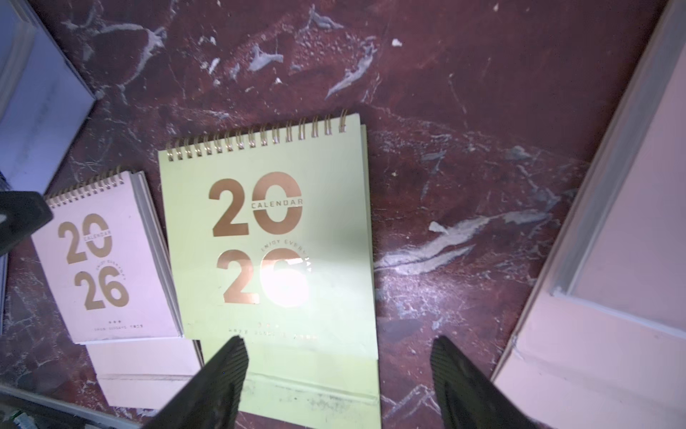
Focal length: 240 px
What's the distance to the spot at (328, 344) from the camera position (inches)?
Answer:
5.8 inches
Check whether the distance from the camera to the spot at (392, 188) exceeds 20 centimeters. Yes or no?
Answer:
No
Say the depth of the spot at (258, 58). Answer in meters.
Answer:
0.158 meters
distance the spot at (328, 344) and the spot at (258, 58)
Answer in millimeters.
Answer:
176 millimeters
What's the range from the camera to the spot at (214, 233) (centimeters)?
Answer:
16.4 centimeters
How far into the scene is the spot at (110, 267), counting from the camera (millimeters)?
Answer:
213 millimeters
